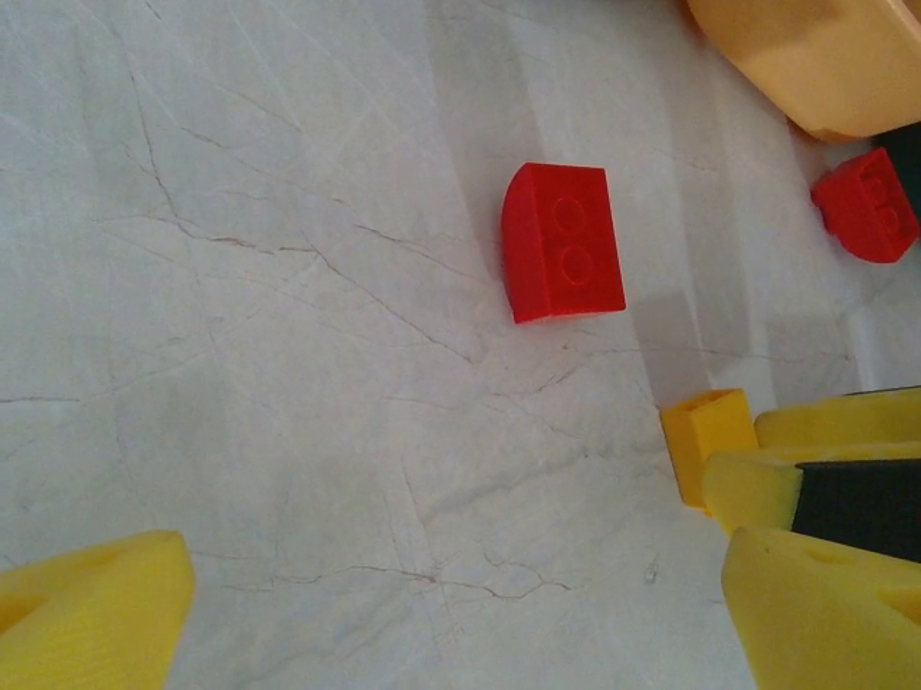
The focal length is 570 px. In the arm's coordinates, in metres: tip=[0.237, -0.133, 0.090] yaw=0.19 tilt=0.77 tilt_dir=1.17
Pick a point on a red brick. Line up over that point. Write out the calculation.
Red brick: pixel (564, 242)
Where the gripper would land: (328, 512)
Offset right in the image ~ 0.065 m
Offset up in the image ~ 0.081 m
Image right, in the arm's axes = (cos(yaw), sin(yaw)) = (cos(0.19), sin(0.19)) = (0.982, 0.189)
Image up, in the arm's axes = (-sin(yaw), cos(yaw)) = (-0.189, 0.982)
Move = offset right * image right + offset up * image up = 0.065 * (0.982, 0.189) + 0.081 * (-0.189, 0.982) = (0.049, 0.092) m
Goal = tip + move = (0.237, -0.133) + (0.049, 0.092) = (0.286, -0.041) m
Distance to move = sqrt(0.049**2 + 0.092**2) = 0.104 m
Lined up to begin with (within 0.02 m)? 0.104 >= 0.02, so no
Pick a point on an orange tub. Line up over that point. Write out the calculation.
Orange tub: pixel (820, 58)
Where the gripper would land: (328, 512)
Offset right in the image ~ 0.184 m
Offset up in the image ~ 0.172 m
Image right, in the arm's axes = (cos(yaw), sin(yaw)) = (cos(0.19), sin(0.19)) = (0.982, 0.189)
Image up, in the arm's axes = (-sin(yaw), cos(yaw)) = (-0.189, 0.982)
Move = offset right * image right + offset up * image up = 0.184 * (0.982, 0.189) + 0.172 * (-0.189, 0.982) = (0.148, 0.204) m
Goal = tip + move = (0.237, -0.133) + (0.148, 0.204) = (0.385, 0.071) m
Distance to move = sqrt(0.148**2 + 0.204**2) = 0.252 m
Lined up to begin with (within 0.02 m)? 0.252 >= 0.02, so no
